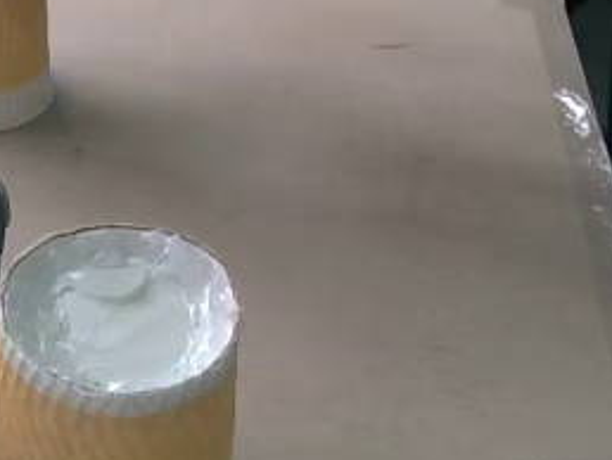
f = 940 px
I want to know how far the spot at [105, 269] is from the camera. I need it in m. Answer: 0.213 metres.
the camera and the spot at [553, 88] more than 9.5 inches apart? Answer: Yes.
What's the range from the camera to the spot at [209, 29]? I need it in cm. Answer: 46.5 centimetres.
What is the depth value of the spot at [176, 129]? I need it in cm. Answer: 39.6 centimetres.
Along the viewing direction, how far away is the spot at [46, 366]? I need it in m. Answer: 0.186 metres.
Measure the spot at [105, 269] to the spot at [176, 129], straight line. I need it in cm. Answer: 19.0 centimetres.
